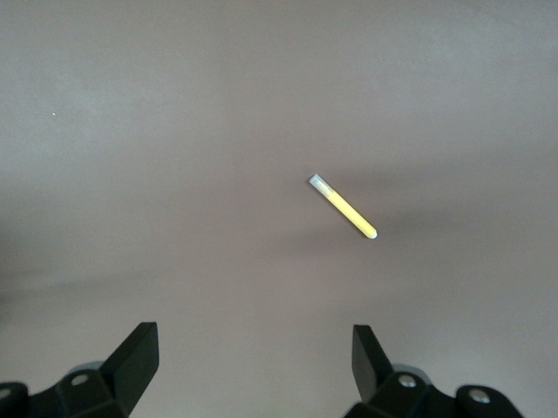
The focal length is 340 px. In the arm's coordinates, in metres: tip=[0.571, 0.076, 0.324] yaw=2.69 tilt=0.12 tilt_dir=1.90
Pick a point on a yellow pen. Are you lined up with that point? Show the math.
Yellow pen: at (342, 205)
Where the gripper would land: (251, 205)
Gap right in the picture: about 0.133 m
Gap up in the picture: about -0.001 m
Picture right, in the arm's axes = (cos(yaw), sin(yaw)) = (cos(2.69), sin(2.69)) = (-0.900, 0.436)
Picture up, in the arm's axes = (-sin(yaw), cos(yaw)) = (-0.436, -0.900)
Move = gap right * picture right + gap up * picture up = 0.133 * (-0.900, 0.436) + (-0.001) * (-0.436, -0.900) = (-0.119, 0.059) m
New position = tip + move = (0.571, 0.076) + (-0.119, 0.059) = (0.452, 0.135) m
Length of the move = sqrt((-0.119)^2 + 0.059^2) = 0.133 m
Lined up (within 0.02 m)? 0.133 >= 0.02, so no
